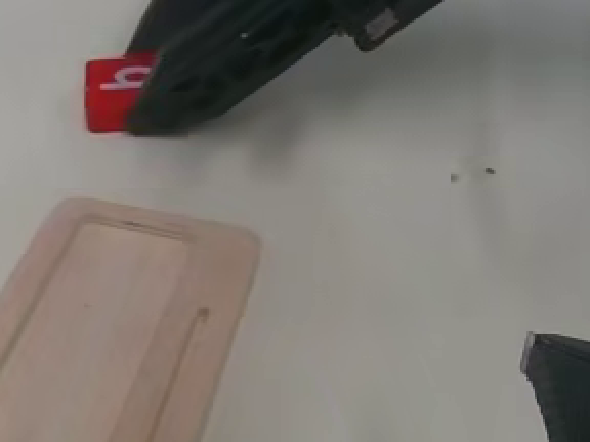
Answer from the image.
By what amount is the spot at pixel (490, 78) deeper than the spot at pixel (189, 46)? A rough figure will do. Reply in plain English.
Just about 59mm.
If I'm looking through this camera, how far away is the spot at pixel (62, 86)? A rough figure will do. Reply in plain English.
About 279mm from the camera.
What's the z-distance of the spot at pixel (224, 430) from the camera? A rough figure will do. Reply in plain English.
182mm from the camera.
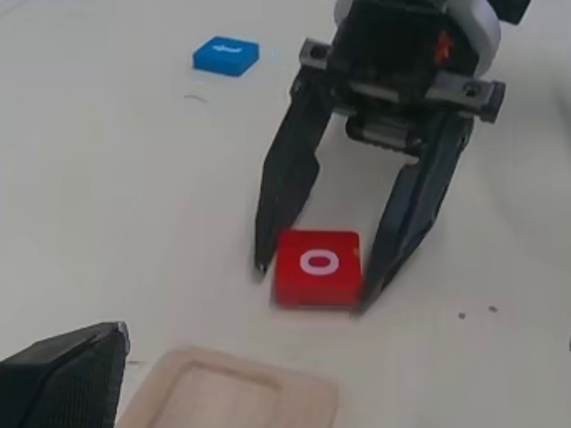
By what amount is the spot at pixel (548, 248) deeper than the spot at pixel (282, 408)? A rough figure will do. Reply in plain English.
Just about 76mm.
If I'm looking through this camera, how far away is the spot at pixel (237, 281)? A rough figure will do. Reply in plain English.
About 265mm from the camera.
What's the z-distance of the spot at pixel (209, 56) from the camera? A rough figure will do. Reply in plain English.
415mm from the camera.
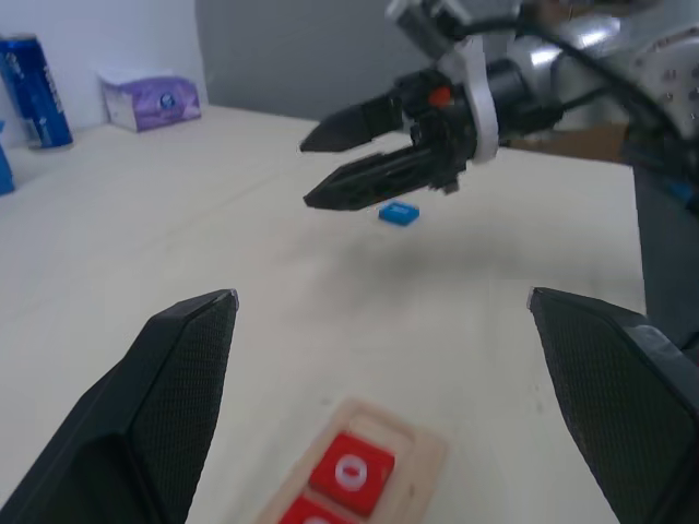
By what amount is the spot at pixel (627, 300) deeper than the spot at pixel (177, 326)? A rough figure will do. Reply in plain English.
Just about 254mm.
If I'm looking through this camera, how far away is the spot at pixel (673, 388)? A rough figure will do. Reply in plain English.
About 61mm from the camera.
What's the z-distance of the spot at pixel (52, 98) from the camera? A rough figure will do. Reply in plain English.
650mm from the camera.
